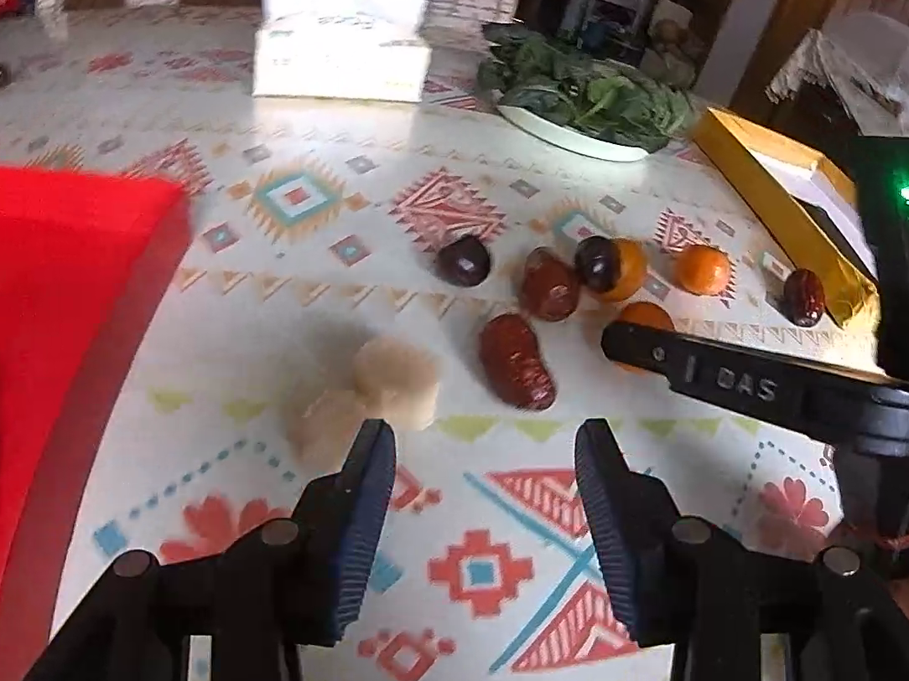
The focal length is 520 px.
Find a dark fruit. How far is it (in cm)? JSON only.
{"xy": [463, 260], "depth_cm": 24.8}
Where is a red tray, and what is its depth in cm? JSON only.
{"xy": [49, 317], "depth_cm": 17.1}
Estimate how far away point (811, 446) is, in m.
0.243
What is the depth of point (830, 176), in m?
0.567
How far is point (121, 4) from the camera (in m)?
0.602
